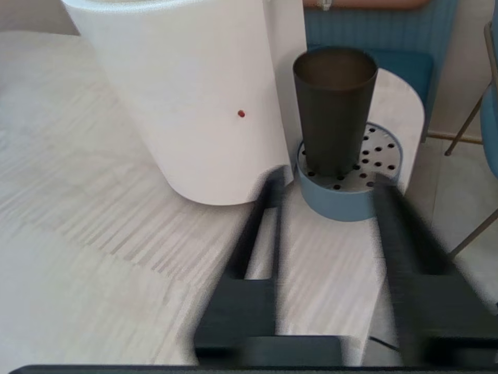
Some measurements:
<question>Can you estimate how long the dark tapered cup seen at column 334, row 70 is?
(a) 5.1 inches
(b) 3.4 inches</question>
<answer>a</answer>
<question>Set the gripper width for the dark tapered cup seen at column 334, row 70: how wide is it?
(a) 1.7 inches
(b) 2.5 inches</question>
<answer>b</answer>
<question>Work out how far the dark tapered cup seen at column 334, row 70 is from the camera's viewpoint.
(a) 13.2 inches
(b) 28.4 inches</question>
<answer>a</answer>
